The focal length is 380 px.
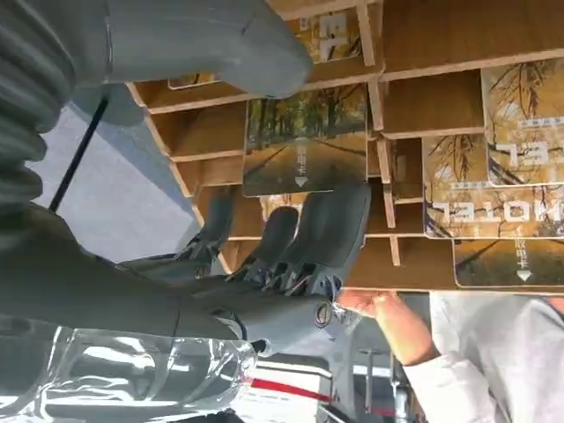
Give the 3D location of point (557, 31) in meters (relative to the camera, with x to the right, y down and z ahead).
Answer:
(0.098, -0.064, 0.130)

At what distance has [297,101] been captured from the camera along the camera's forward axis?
17.5cm

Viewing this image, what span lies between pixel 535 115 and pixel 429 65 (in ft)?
0.150

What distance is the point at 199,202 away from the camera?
0.729 feet

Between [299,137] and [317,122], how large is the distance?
0.42 inches

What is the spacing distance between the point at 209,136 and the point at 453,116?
11.7 cm

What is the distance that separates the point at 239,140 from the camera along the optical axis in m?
0.189

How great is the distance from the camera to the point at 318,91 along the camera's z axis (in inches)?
6.77

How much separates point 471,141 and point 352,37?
0.071 metres

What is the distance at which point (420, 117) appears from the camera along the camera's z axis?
16.2 centimetres

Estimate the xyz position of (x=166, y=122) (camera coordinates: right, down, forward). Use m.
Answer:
(-0.058, -0.045, 0.196)

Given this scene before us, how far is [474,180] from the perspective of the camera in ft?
0.546

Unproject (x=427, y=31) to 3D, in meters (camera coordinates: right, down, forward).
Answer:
(0.059, -0.073, 0.151)

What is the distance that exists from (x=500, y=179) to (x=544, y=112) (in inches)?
1.18

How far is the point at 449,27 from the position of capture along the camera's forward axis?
0.486 ft

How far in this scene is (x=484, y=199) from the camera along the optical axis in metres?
0.164

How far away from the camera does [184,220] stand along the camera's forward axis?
79.96 inches

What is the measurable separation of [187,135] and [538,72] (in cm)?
16.2
